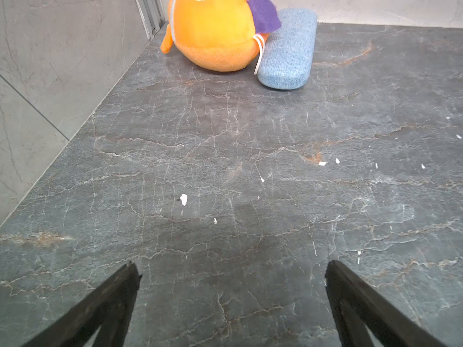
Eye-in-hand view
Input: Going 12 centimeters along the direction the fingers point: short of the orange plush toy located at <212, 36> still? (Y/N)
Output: Y
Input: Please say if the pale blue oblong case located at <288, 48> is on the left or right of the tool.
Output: right
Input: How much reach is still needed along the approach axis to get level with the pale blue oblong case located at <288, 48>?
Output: about 7.6 inches
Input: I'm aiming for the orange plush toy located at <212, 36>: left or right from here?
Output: left
